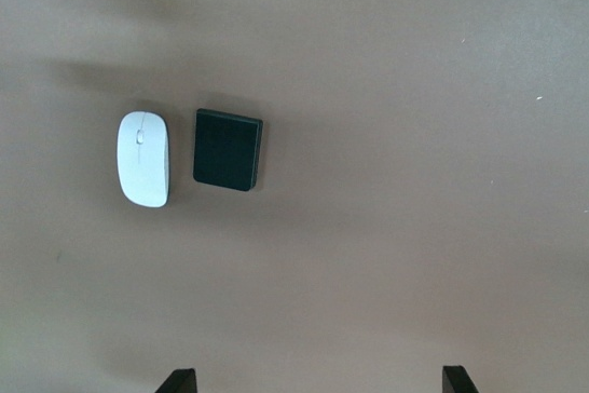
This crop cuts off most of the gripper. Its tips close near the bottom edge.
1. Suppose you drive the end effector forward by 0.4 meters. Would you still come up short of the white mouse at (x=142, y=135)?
No
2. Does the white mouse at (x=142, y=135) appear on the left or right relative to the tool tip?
left
